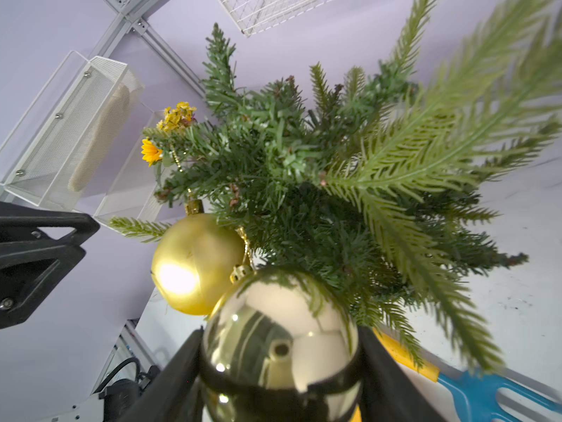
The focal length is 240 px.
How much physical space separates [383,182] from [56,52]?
773 mm

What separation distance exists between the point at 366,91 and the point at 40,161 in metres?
0.711

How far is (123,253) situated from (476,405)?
823 mm

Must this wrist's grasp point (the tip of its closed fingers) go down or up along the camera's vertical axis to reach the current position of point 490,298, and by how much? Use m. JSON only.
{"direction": "down", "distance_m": 0.062}

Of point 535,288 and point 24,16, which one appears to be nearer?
point 535,288

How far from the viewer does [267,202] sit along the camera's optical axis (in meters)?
0.139

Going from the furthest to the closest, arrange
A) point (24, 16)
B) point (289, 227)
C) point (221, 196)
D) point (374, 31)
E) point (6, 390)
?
point (6, 390) → point (24, 16) → point (374, 31) → point (289, 227) → point (221, 196)

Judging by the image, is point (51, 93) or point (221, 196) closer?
point (221, 196)

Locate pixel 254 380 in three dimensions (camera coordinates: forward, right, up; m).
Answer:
(0.070, -0.008, -0.046)

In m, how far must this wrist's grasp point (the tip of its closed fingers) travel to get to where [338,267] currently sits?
0.061

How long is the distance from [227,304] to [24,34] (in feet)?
2.514

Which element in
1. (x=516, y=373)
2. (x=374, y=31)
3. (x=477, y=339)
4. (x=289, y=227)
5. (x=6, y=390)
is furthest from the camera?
(x=6, y=390)

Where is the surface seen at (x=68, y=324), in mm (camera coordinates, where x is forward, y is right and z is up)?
(639, -578, -287)

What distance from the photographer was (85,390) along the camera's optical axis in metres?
0.700

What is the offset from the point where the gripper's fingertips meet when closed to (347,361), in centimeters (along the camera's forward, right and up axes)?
(-2.1, 2.1, 0.5)

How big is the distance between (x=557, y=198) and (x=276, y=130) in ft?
1.439

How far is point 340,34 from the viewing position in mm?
466

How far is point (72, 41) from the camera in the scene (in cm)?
54.4

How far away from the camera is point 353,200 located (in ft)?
0.436

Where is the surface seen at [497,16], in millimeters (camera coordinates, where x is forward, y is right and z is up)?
(73, 67, 56)

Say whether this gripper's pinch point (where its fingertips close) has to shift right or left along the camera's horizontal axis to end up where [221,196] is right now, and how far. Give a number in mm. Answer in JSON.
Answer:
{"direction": "left", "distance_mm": 31}

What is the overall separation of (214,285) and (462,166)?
12.7cm

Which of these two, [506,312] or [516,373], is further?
[506,312]

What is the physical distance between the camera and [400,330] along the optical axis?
0.194 m

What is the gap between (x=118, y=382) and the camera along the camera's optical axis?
0.467 meters

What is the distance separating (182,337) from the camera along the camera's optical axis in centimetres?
59.9

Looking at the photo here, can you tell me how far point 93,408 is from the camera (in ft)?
1.381
